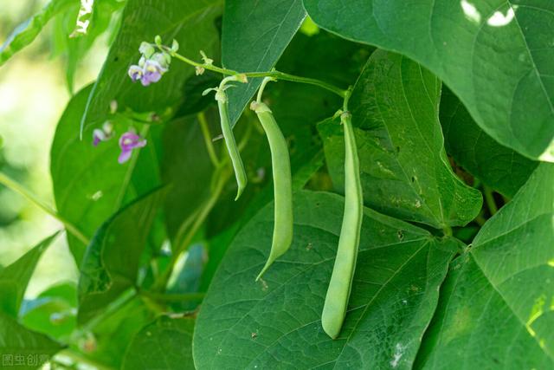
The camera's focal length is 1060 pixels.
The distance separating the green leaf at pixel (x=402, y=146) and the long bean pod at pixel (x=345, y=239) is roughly 6.4 centimetres.
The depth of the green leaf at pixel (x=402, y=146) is 52.0 centimetres.
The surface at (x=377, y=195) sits 53.7 centimetres from the camera.
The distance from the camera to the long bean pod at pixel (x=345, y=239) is 48.4 centimetres.
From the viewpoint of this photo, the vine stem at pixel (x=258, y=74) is 47.5 centimetres away.
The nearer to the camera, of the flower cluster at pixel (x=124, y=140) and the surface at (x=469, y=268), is the surface at (x=469, y=268).
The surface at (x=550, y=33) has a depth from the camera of 43.5 centimetres.
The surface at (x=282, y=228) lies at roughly 49.0 centimetres from the camera.
